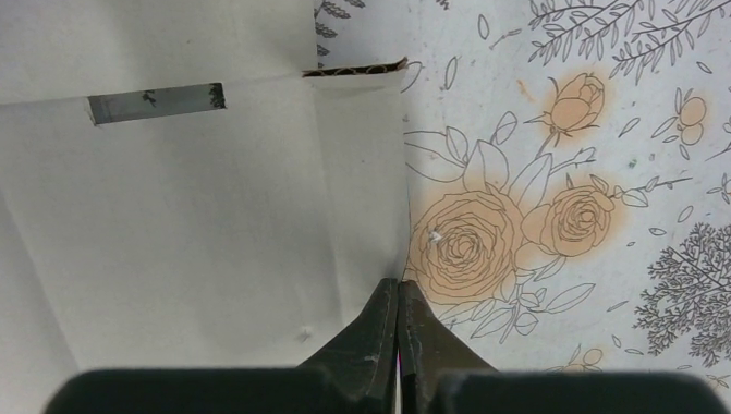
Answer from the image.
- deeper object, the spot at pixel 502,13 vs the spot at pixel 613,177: the spot at pixel 613,177
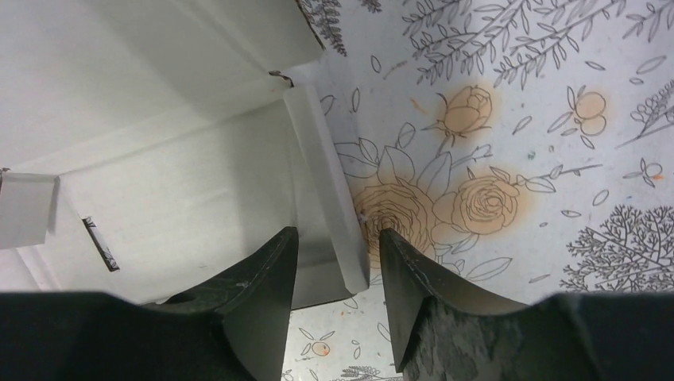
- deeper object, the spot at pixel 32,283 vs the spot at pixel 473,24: the spot at pixel 32,283
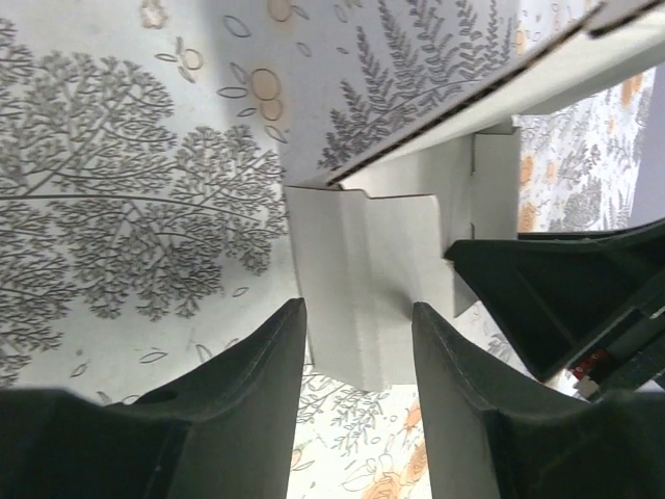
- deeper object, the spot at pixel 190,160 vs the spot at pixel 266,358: the spot at pixel 190,160
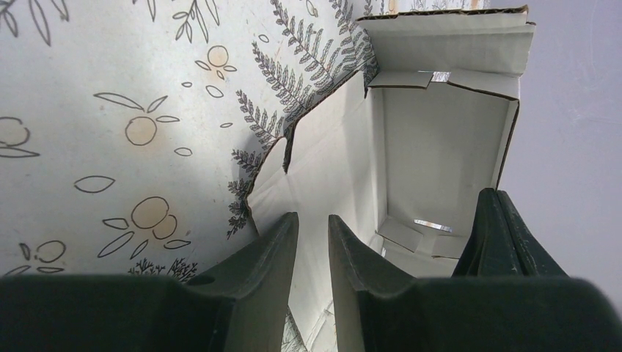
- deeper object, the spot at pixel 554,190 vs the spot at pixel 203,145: the spot at pixel 554,190
